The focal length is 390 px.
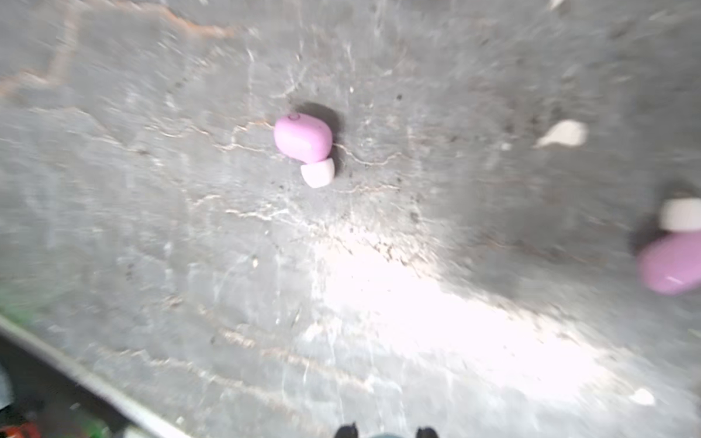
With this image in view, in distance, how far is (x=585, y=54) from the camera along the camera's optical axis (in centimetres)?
11.3

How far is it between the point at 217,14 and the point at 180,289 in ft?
0.38

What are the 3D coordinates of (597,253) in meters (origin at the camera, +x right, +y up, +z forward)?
(0.083, -0.011, 0.123)

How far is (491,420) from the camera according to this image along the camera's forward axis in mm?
150

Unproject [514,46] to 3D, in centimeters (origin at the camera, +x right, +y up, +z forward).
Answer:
(5.3, 5.1, 12.0)

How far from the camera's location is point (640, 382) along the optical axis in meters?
0.13

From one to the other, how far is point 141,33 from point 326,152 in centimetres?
9.6

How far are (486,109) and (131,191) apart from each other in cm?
16.1

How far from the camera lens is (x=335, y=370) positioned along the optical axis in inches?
6.77

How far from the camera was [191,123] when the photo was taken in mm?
173

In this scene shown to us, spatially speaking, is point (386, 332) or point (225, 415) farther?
point (225, 415)

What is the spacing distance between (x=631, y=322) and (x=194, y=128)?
180mm

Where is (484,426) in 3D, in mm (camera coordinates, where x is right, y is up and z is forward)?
(54, -78, 151)

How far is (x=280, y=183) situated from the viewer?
0.534ft

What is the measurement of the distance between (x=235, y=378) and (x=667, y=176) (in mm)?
192

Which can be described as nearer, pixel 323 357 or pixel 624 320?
pixel 624 320

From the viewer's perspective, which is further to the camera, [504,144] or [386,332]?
[386,332]

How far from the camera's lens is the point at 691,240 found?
0.338 ft

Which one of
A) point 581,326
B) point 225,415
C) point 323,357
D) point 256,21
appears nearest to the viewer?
point 581,326

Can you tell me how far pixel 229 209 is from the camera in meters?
0.17

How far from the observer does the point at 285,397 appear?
186 millimetres

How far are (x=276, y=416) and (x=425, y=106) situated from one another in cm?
14.8

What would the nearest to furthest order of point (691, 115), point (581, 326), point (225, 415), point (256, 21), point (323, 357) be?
1. point (691, 115)
2. point (581, 326)
3. point (256, 21)
4. point (323, 357)
5. point (225, 415)
